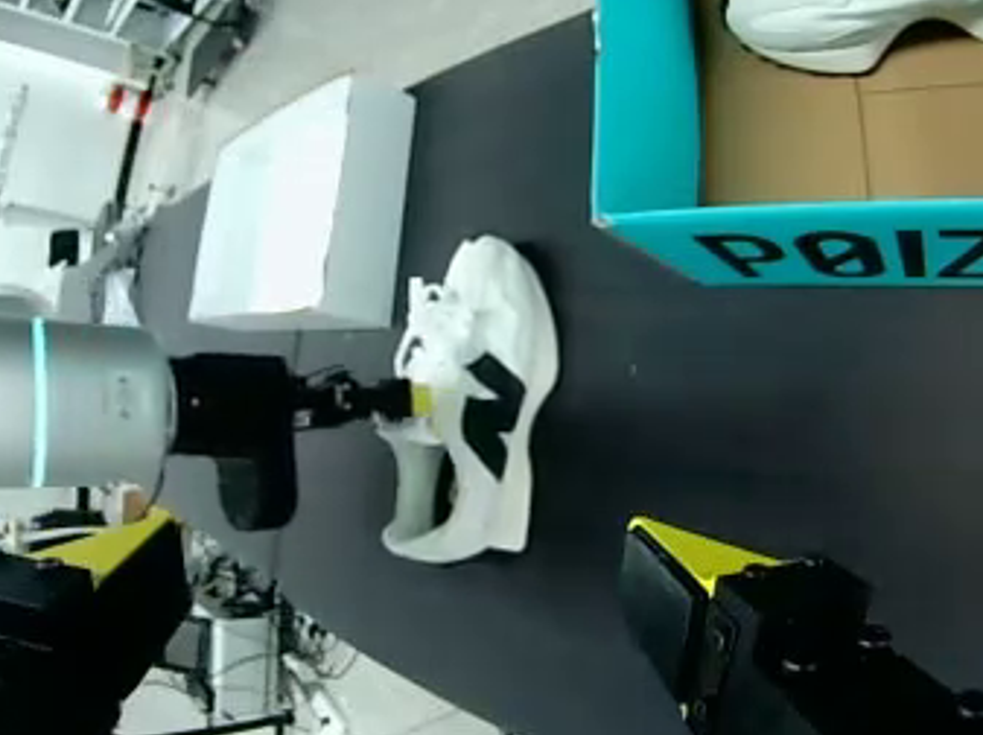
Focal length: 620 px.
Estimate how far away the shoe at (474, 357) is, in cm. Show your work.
Actual size ≈ 28.1 cm
Edge pixels: (437, 560), (497, 239)
Apparent size = sqrt((497 - 437)^2 + (560 - 239)^2) = 327 px
Depth = focal length * actual size / apparent size = 620 * 28.1 / 327 = 53.3 cm
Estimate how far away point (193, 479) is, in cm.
107.3
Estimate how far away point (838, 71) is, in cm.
34.6
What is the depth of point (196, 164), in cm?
366.3
